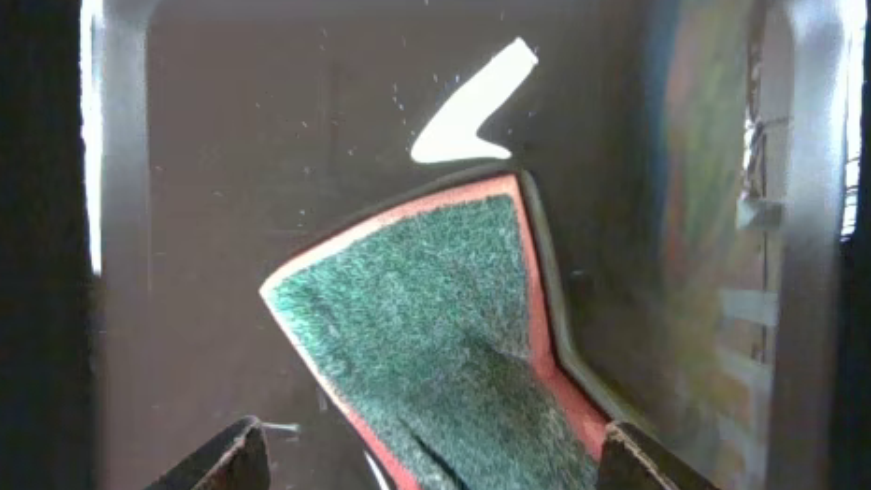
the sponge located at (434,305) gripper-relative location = Right 0.1 cm, up 1.0 cm, forward 2.9 cm.
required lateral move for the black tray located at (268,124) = Left.
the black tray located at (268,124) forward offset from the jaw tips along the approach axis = 6.4 cm.
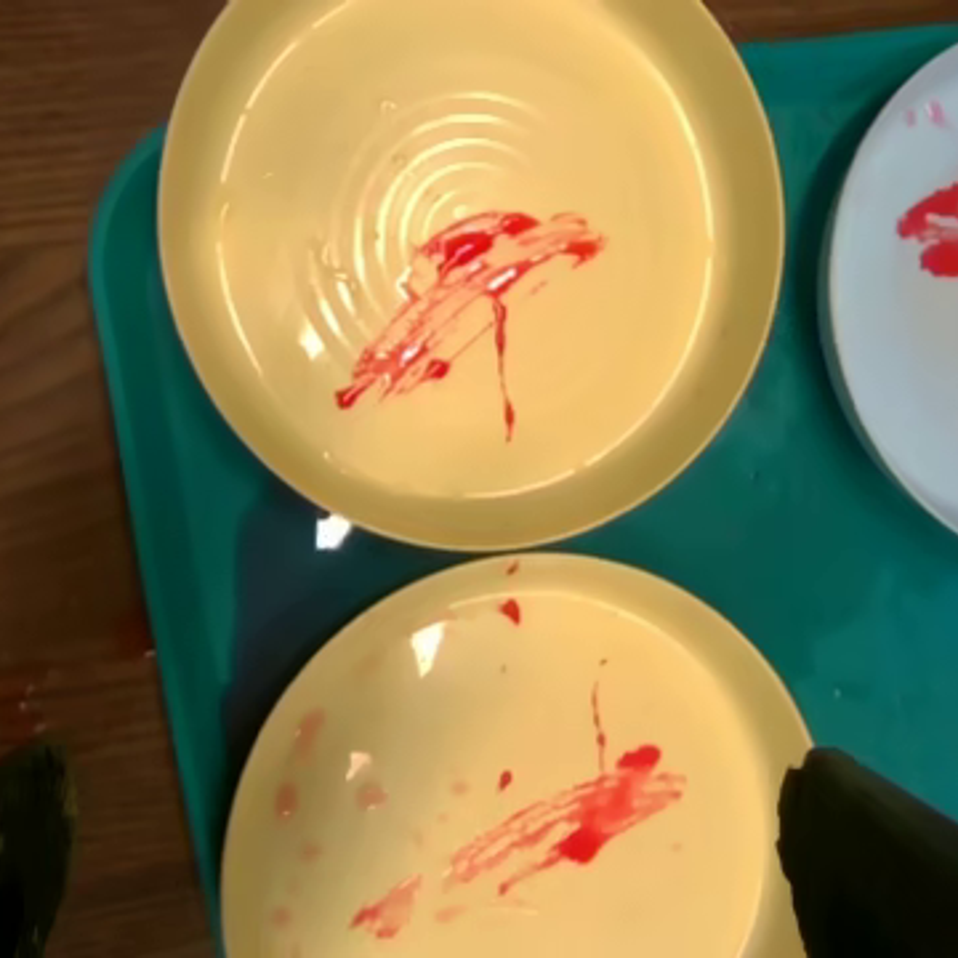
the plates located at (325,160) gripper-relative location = Left 3.1 cm, up 4.5 cm, forward 19.8 cm.
